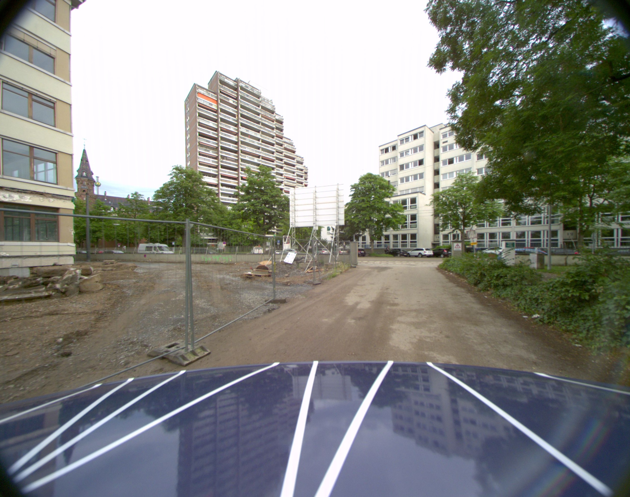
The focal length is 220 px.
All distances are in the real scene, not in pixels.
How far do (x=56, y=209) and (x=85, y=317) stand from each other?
57.4 ft

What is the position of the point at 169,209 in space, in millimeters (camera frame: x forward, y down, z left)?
(28303, -5270, 18759)

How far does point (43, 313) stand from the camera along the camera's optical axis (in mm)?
5805

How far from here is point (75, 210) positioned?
17.1 m

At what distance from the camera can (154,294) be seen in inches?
338

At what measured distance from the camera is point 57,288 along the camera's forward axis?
23.4 feet

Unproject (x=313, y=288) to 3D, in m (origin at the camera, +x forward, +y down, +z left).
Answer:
(9.56, 1.62, 0.11)

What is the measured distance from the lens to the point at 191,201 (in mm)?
29635

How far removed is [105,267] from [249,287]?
56.9ft

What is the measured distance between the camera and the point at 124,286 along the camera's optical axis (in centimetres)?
1041

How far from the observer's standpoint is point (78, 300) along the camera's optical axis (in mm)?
7084

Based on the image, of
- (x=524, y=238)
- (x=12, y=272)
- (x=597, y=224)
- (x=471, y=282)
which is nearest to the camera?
(x=471, y=282)

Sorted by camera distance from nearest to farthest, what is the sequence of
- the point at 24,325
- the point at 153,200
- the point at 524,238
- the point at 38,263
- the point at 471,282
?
the point at 24,325, the point at 471,282, the point at 38,263, the point at 153,200, the point at 524,238

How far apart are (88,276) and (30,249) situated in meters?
12.5

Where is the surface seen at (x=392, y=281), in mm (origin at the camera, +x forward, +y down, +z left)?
(10891, 1484, -3734)

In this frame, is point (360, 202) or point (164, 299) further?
point (360, 202)

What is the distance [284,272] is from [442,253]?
97.1ft

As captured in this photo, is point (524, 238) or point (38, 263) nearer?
point (38, 263)

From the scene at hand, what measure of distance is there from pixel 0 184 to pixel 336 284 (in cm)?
2185

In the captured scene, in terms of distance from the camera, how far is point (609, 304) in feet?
9.92

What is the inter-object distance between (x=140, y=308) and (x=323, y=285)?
22.0ft

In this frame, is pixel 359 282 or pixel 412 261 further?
pixel 412 261

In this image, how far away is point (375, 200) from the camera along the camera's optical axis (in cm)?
3393
